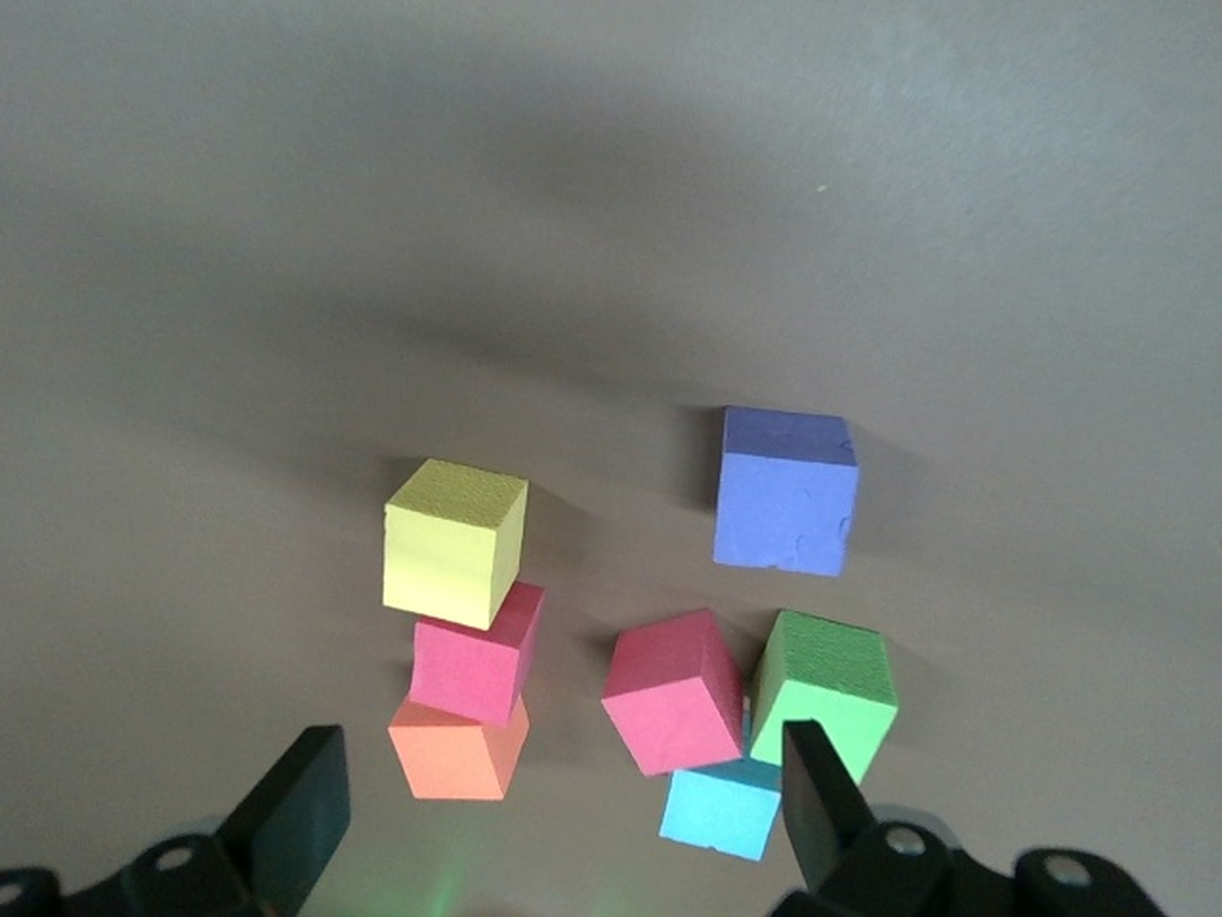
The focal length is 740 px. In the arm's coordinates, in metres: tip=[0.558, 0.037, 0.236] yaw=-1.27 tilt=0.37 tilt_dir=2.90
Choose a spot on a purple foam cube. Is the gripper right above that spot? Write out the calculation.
Purple foam cube: pixel (787, 490)
Spot straight below the gripper: (679, 386)
Offset right in the picture ≈ 0.055 m
Offset up in the picture ≈ -0.026 m
Picture right, in the arm's axes = (cos(yaw), sin(yaw)) = (cos(-1.27), sin(-1.27)) = (0.296, -0.955)
Picture up, in the arm's axes = (-sin(yaw), cos(yaw)) = (0.955, 0.296)
Move = offset right × picture right + offset up × picture up = 0.055 × (0.296, -0.955) + (-0.026) × (0.955, 0.296) = (-0.009, -0.060) m
New position = tip + move = (0.558, 0.037) + (-0.009, -0.060) = (0.549, -0.023) m
Length of the move = √((-0.009)² + (-0.060)²) = 0.061 m
Lined up (within 0.02 m)? 0.061 ≥ 0.02, so no
